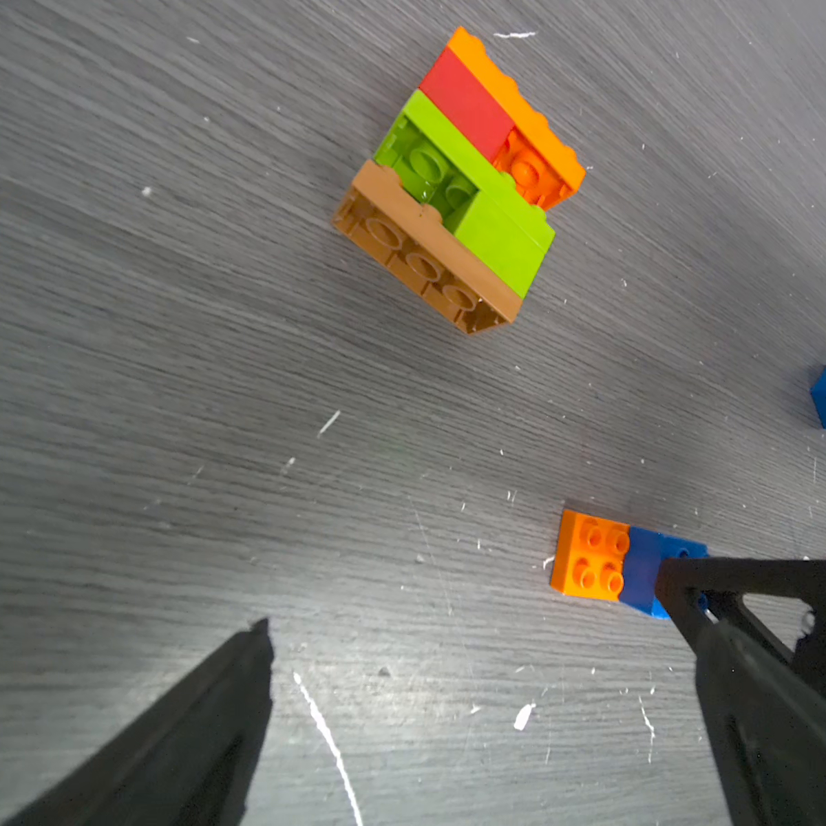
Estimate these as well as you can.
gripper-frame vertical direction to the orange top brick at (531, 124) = up
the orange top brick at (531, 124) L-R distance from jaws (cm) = right by 2
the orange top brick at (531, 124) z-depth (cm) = 16
